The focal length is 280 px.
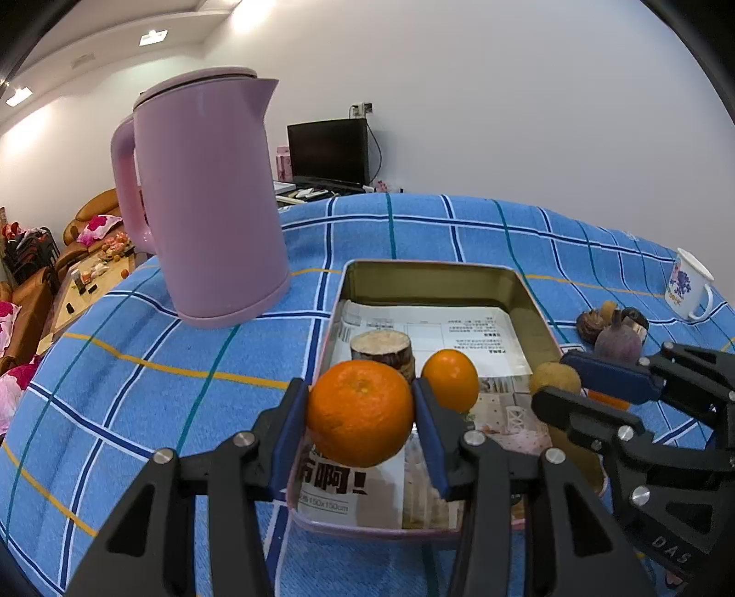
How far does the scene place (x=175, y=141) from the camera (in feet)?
0.469

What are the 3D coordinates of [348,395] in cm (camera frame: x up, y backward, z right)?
(-3.0, -10.1, -0.4)

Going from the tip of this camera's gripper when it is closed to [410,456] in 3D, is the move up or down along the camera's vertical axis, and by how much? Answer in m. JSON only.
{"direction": "down", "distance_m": 0.047}

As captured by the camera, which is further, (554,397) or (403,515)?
(403,515)

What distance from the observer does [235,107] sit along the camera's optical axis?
6.03 inches

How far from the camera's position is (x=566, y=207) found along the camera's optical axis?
980 mm

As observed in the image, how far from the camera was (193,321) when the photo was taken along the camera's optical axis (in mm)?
237

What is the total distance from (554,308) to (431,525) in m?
0.249

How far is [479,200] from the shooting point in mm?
344

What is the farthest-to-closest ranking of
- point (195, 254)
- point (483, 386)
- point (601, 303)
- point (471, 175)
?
point (471, 175) > point (601, 303) > point (195, 254) > point (483, 386)

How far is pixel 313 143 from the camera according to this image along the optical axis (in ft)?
5.505

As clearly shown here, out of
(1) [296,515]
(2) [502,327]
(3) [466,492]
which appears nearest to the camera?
(3) [466,492]

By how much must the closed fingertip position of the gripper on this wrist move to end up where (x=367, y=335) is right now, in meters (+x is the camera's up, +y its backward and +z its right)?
(0.021, -0.042, 0.005)

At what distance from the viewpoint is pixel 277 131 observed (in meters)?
2.040

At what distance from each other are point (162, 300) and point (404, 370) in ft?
0.890

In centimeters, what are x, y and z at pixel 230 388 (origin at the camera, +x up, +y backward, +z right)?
(-5.4, -18.2, -9.3)

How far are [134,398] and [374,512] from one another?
0.637ft

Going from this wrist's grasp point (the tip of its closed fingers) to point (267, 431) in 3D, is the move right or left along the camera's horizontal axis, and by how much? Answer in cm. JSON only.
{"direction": "left", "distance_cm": 2.9}

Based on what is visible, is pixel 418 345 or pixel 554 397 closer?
pixel 554 397

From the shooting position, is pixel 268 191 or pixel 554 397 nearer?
pixel 554 397

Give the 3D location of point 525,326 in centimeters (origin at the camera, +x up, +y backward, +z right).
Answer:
(-1.0, -19.4, 13.1)

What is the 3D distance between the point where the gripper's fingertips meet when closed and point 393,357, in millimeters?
31

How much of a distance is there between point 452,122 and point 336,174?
33.58 inches

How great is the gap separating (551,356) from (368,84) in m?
1.854

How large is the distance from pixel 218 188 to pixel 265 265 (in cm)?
8.5

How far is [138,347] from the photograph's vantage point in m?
0.202

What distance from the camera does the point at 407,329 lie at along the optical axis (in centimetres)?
23.0
